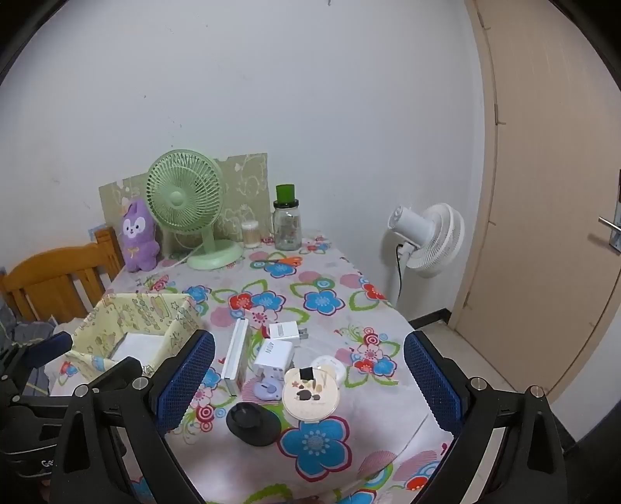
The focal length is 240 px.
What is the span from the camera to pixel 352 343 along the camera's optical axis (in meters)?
0.37

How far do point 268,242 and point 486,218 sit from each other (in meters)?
1.07

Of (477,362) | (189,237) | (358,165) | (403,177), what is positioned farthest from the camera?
(477,362)

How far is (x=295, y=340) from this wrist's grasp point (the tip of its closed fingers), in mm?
245

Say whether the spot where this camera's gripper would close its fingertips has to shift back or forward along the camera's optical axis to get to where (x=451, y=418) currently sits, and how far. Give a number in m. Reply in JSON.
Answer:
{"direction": "back", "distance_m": 0.071}

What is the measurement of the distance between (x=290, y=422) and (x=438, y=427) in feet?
0.62

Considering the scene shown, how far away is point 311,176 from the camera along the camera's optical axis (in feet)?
2.50

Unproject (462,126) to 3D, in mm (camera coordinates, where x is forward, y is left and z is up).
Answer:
(813, -724, 656)

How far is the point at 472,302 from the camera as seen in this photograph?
3.720 feet

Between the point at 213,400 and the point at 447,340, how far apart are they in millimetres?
1405

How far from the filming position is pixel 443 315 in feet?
4.49

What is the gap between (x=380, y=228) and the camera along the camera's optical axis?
3.040 feet

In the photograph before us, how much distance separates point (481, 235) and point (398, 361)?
1070 mm

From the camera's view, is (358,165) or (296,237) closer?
(296,237)

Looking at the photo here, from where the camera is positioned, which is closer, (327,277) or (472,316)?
(327,277)

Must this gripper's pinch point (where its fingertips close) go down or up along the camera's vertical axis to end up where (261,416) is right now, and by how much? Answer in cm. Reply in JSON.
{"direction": "down", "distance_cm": 14.7}

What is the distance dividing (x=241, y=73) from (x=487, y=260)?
4.452 ft

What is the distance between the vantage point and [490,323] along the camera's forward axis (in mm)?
1015

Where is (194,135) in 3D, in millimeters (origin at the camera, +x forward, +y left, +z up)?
(591, 348, 395)

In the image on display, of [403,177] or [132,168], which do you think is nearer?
[132,168]

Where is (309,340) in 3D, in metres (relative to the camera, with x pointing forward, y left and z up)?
(0.381, -0.002, -0.123)

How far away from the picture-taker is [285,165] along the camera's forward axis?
0.72 meters

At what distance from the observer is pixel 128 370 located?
0.346ft

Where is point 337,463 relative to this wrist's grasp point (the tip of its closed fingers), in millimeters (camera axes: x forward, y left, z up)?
(67, -30, -184)

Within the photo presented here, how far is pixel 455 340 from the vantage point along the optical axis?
48.42 inches

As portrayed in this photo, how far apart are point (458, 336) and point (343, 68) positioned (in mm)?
1538

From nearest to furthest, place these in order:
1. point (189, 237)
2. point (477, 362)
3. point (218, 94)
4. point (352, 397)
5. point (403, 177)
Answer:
point (352, 397), point (218, 94), point (189, 237), point (403, 177), point (477, 362)
